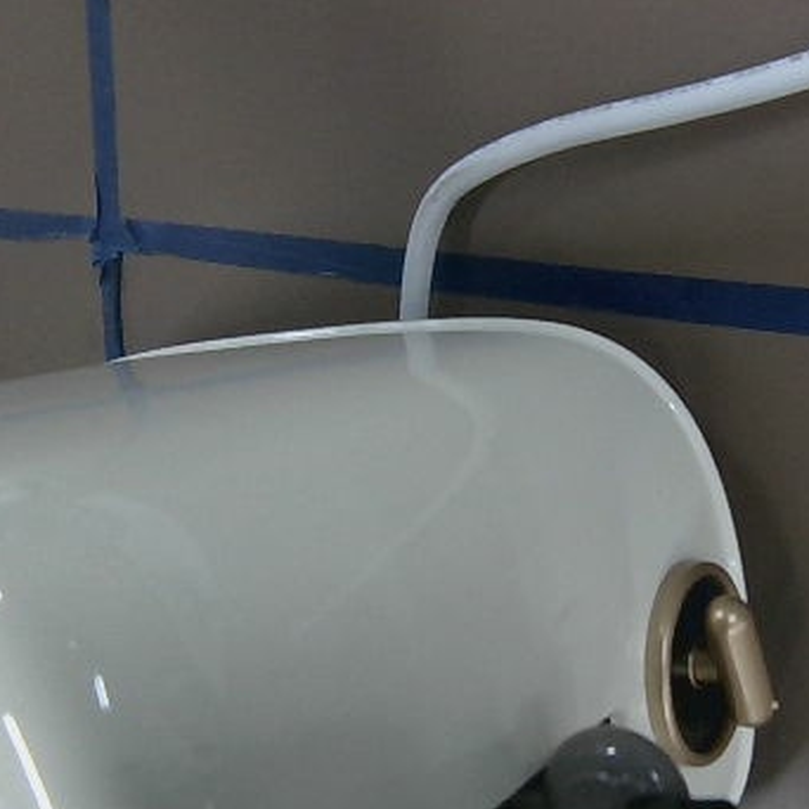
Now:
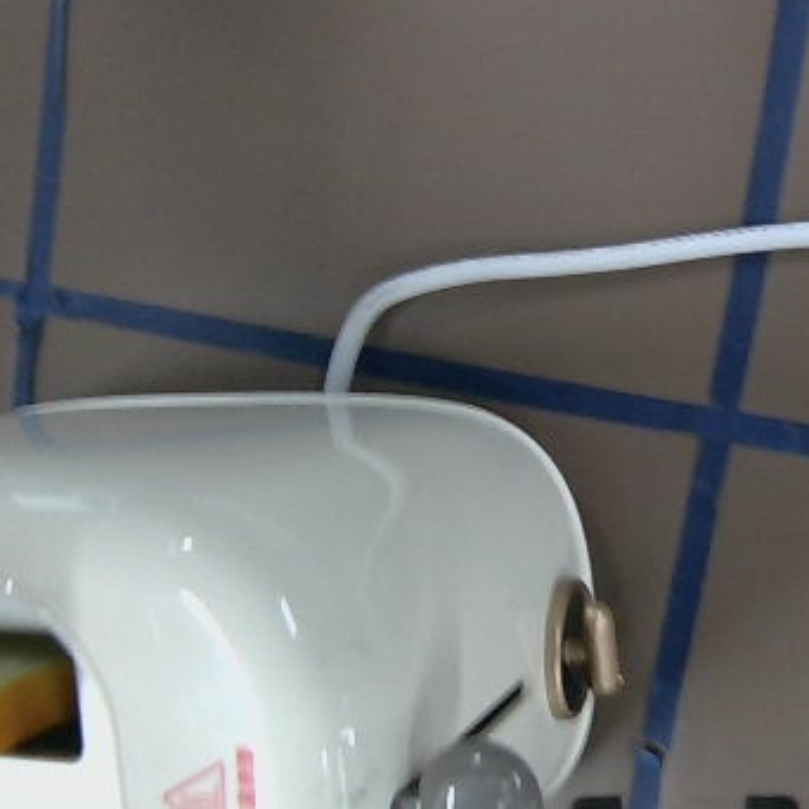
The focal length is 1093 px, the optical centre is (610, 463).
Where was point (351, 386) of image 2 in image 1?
[429, 308]
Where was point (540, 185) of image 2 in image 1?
[640, 2]
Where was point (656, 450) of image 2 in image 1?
out of view
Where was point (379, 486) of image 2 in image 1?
[326, 459]
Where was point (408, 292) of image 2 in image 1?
[478, 175]
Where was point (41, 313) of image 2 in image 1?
[117, 251]
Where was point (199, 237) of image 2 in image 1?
[256, 140]
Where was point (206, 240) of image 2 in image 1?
[263, 142]
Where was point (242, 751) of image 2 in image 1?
out of view
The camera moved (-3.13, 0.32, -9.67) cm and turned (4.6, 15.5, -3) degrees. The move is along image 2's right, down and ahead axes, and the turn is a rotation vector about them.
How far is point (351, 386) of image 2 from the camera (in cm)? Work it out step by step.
In image 1: (429, 308)
Lens distortion: small
Without the rotation = (429, 308) rotated by (-4.6, -15.5, 3) degrees = (113, 370)
Parallax in x = 113 − 351 = -238 px
Pixels from centre = 113 − 610 = -497 px
Depth = (focal length × move right − pixels from centre × move ahead) / parallax = (1093 × (-3.13) − (-497) × (-9.67)) / (-238) = (-3421.09 − 4805.99) / (-238) = -8227.08 / (-238) = 34.6 cm
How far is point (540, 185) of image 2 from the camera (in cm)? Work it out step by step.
In image 1: (640, 2)
Lens distortion: small
Without the rotation = (640, 2) rotated by (-4.6, -15.5, 3) degrees = (365, 86)
Parallax in x = 365 − 540 = -175 px
Pixels from centre = 365 − 610 = -245 px
Depth = (focal length × move right − pixels from centre × move ahead) / parallax = (1093 × (-3.13) − (-245) × (-9.67)) / (-175) = (-3421.09 − 2369.15) / (-175) = -5790.24 / (-175) = 33.1 cm
